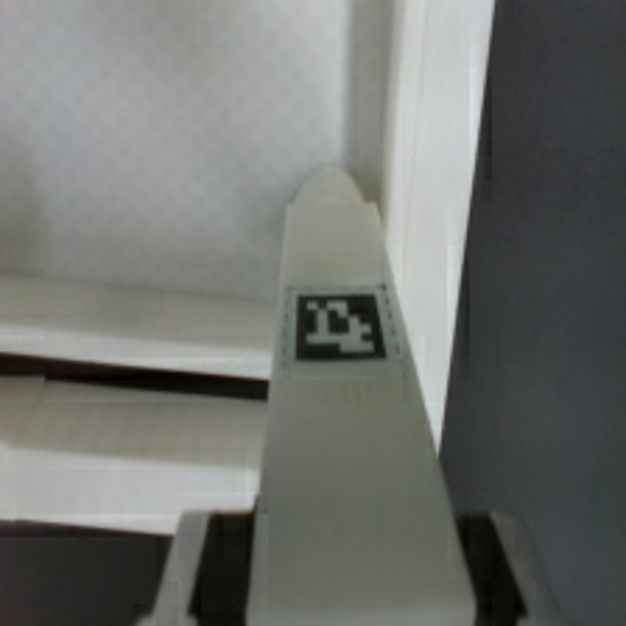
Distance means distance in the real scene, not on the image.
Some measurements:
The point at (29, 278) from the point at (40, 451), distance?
43 mm
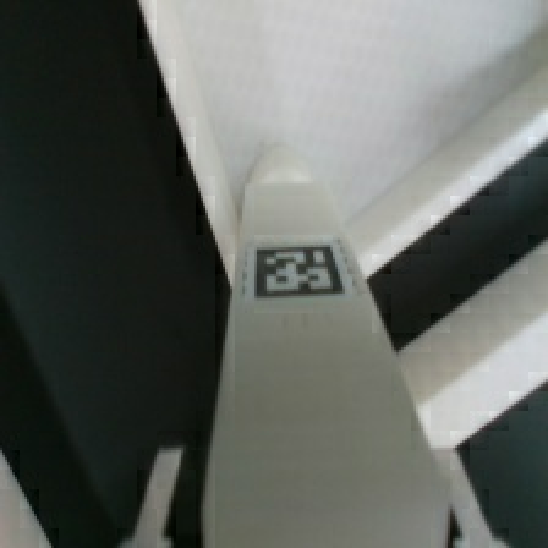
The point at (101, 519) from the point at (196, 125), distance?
145 mm
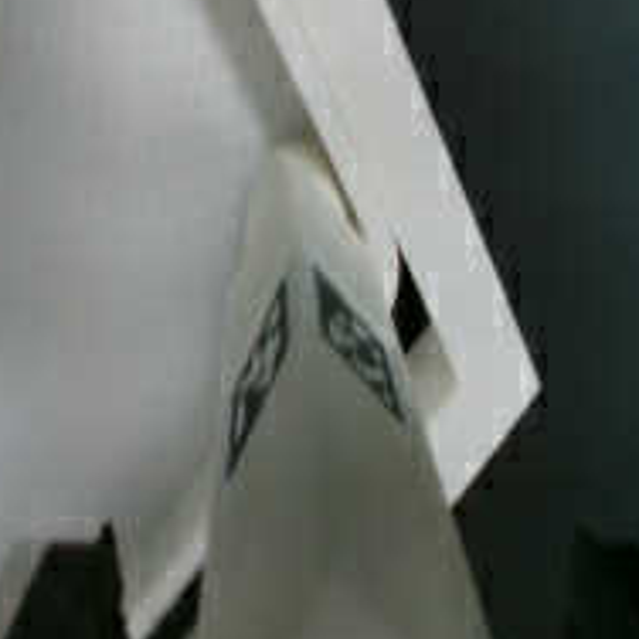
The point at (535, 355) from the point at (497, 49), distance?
69 mm
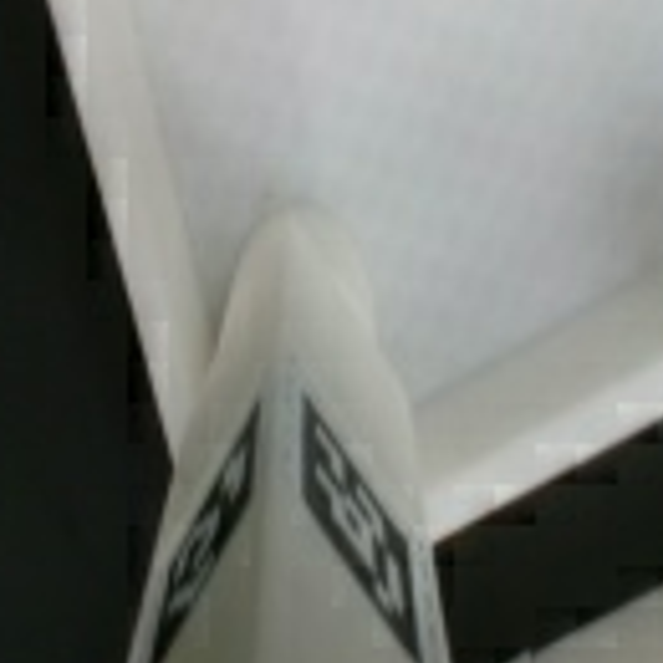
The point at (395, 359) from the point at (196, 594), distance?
96 mm
